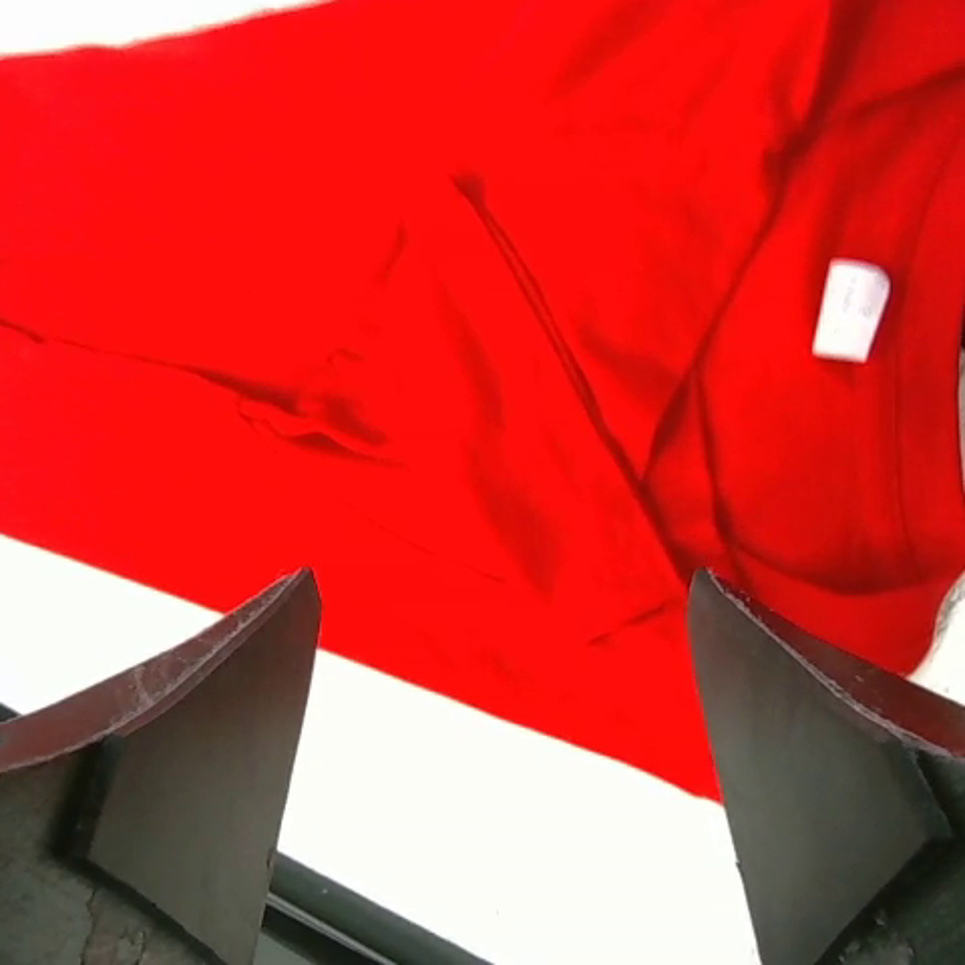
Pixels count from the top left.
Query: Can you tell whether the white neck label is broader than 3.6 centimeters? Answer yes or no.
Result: No.
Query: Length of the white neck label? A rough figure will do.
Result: 3 centimeters.
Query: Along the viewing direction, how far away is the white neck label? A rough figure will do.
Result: 22 centimeters.
